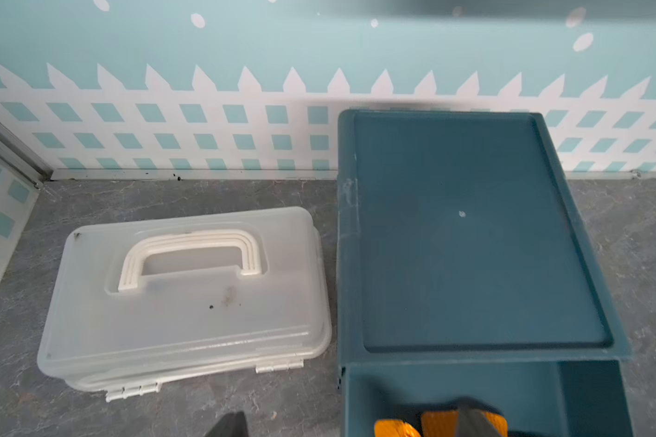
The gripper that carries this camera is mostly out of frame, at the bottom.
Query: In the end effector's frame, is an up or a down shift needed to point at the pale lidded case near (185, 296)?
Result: To aim directly at the pale lidded case near (185, 296), the end effector must shift, in its own frame, down.
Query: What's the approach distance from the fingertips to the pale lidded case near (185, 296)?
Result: In the pointing direction, the distance still to close between the jaws and the pale lidded case near (185, 296) is 187 mm.
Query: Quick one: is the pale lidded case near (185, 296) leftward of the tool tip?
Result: yep
